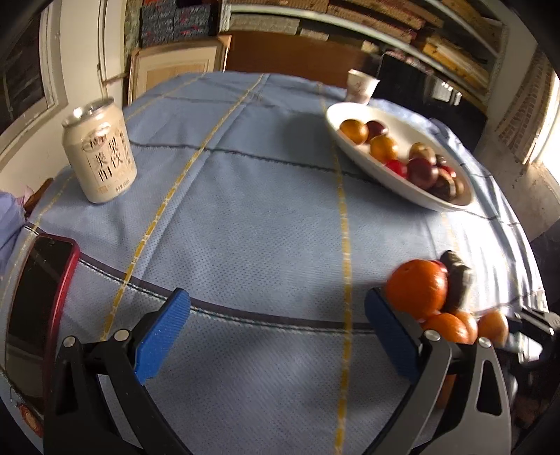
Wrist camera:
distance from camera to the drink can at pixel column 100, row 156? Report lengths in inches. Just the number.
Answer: 5.0
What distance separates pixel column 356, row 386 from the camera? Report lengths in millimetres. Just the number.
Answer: 104
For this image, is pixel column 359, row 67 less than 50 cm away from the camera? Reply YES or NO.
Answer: NO.
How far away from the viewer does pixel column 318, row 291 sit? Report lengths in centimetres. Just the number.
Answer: 14.4
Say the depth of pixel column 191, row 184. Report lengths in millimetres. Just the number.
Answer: 189
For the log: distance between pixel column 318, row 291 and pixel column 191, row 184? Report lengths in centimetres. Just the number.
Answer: 14.7
